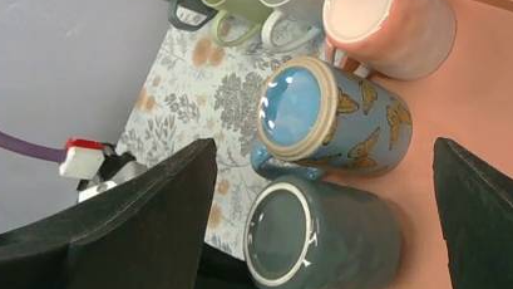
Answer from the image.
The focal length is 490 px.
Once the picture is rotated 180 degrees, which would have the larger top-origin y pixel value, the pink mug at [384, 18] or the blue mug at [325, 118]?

The pink mug

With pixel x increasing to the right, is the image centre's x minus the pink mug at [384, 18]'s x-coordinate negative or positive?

Negative

